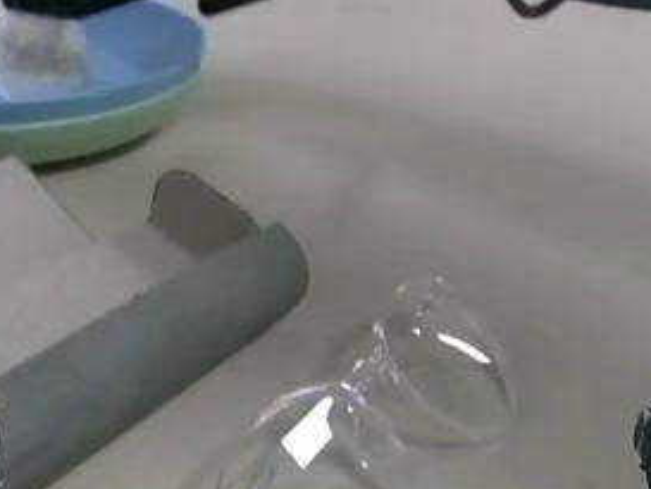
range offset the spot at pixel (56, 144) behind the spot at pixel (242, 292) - 9.6 cm
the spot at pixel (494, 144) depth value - 44.9 cm
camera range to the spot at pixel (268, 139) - 42.4 cm
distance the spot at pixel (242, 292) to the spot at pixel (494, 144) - 20.9 cm
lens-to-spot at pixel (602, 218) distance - 39.3 cm
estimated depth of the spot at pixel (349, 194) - 38.4 cm
